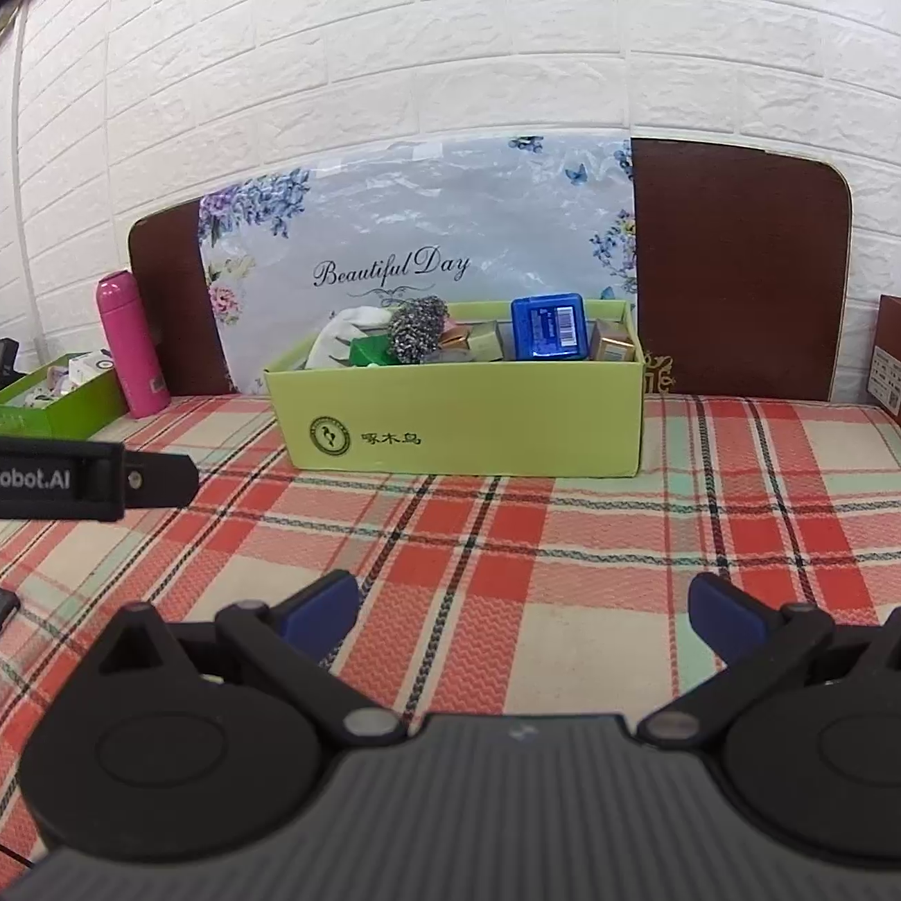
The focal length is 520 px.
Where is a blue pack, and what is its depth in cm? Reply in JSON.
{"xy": [547, 327], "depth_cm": 39.5}
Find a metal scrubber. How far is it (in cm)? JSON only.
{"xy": [416, 338], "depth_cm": 38.3}
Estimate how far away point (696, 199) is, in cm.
40.2
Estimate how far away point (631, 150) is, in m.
0.392
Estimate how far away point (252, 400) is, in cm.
54.8
